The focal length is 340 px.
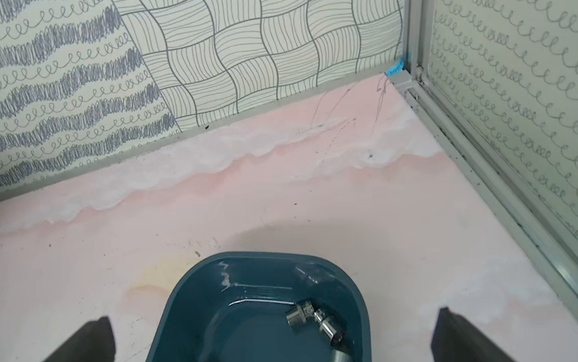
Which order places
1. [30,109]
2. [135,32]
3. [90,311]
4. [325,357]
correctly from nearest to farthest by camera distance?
[325,357] → [90,311] → [135,32] → [30,109]

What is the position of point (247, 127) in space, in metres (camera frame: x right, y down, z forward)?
(-0.064, -0.077, 0.511)

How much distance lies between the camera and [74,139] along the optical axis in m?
0.507

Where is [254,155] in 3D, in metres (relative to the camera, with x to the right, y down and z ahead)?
(-0.049, -0.035, 0.475)

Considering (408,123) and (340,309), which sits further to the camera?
(408,123)

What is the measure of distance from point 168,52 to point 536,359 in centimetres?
48.9

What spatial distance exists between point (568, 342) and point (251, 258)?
25.8 centimetres

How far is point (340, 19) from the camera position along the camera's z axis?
1.608ft

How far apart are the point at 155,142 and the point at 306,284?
33.4 centimetres

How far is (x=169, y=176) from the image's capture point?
478mm

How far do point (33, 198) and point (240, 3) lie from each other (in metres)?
0.407

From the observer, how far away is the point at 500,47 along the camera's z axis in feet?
1.281

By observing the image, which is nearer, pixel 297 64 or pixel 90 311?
pixel 90 311

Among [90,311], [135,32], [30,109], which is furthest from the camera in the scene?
[30,109]

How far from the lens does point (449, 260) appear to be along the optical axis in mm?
348

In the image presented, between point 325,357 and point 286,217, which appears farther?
point 286,217

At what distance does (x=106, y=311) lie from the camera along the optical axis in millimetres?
377

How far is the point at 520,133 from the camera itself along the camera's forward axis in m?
0.411

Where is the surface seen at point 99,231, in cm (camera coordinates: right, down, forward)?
(-24.7, 5.9, 44.2)

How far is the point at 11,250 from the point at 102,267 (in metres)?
0.152

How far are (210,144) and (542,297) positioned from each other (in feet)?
1.331

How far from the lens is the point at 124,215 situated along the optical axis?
45.0cm

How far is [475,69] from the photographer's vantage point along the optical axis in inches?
17.57
